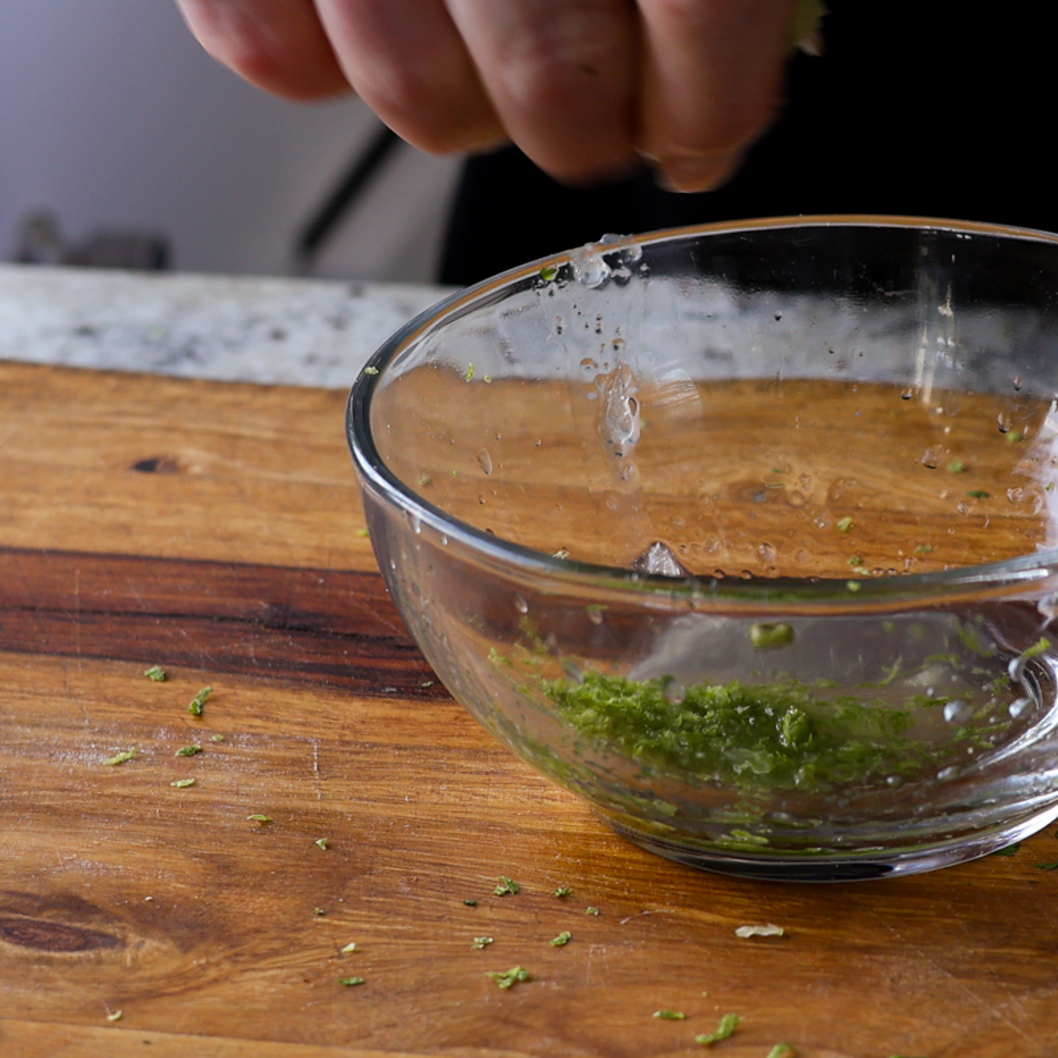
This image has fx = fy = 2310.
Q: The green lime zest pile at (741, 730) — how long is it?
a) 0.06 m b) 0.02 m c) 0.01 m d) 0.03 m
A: a) 0.06 m
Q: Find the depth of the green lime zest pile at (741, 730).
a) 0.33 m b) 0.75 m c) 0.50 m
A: a) 0.33 m
